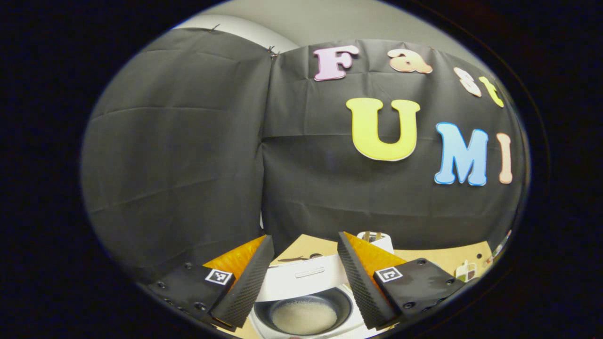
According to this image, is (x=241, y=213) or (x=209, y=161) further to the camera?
(x=241, y=213)

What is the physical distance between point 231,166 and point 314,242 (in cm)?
66.5

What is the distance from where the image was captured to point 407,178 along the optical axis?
1.839 ft

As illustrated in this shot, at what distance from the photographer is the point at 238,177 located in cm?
82.2

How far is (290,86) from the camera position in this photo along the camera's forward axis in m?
0.849

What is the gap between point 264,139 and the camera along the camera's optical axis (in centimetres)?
94.8

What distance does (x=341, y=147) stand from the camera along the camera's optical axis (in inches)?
27.33

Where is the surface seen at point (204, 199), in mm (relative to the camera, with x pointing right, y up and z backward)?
(-507, -168, -651)

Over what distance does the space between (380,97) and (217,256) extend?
1366mm

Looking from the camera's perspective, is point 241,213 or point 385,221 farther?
point 241,213

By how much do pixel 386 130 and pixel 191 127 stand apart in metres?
0.921

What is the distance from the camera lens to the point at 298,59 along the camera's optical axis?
0.802m

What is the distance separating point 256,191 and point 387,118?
2.940 feet

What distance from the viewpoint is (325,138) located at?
73.2cm

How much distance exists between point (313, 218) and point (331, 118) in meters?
0.618

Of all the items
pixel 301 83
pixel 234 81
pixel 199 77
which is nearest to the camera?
pixel 199 77

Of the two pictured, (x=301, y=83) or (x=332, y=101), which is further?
(x=301, y=83)

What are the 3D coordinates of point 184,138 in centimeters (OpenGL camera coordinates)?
(-54.9, 17.4, -53.0)

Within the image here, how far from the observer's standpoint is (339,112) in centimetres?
69.0

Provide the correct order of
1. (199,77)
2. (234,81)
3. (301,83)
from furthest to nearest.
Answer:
(301,83), (234,81), (199,77)

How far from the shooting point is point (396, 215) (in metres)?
0.595

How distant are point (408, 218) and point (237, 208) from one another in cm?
94.6

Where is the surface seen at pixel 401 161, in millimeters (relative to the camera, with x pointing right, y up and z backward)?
(445, 47, -568)
